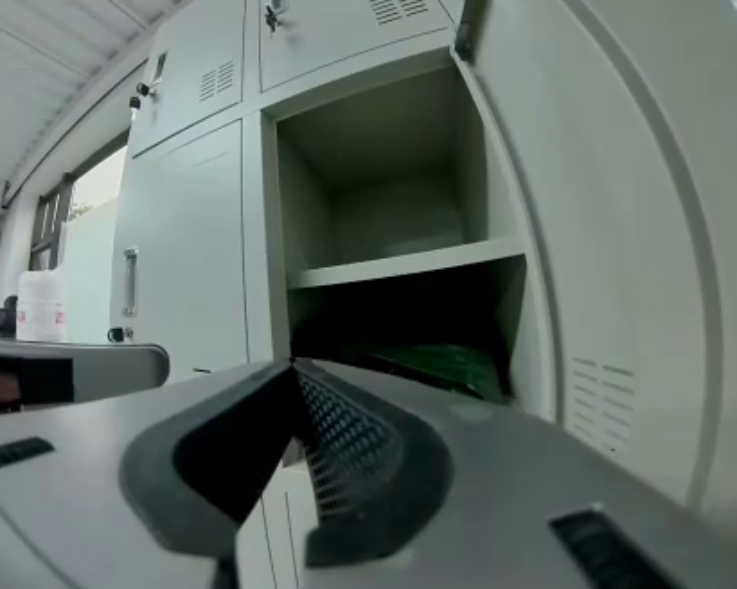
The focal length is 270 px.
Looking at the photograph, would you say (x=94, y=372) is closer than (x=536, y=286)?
Yes

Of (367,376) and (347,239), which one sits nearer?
(367,376)

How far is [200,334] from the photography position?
0.28 m

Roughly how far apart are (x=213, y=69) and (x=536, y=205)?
485 mm

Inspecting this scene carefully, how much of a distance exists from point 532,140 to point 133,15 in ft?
7.19

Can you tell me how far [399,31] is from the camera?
0.771 ft

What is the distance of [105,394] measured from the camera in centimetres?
8.5

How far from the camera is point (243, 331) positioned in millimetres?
274

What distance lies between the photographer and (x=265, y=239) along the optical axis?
0.27 meters

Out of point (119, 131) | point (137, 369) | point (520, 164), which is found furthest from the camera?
point (119, 131)

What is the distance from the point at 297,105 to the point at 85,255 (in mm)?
2542

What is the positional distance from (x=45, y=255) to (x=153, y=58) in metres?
3.36

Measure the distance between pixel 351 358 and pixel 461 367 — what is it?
12.9 cm

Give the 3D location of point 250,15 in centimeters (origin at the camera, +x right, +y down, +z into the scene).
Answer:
(-17.2, -46.9, 27.5)

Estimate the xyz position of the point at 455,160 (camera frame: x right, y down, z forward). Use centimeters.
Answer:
(17.9, -24.7, 49.0)

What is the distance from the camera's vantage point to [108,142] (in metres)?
1.40

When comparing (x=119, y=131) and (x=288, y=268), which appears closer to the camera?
(x=288, y=268)

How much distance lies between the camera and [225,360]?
0.28 m

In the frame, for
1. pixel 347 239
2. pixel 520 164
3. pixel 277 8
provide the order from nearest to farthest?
pixel 520 164
pixel 277 8
pixel 347 239

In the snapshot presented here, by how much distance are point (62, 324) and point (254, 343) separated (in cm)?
145.8

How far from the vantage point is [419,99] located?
1.120 feet

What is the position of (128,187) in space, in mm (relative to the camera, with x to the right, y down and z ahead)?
(-406, -169, 321)

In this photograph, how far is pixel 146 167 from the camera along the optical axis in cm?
31.2
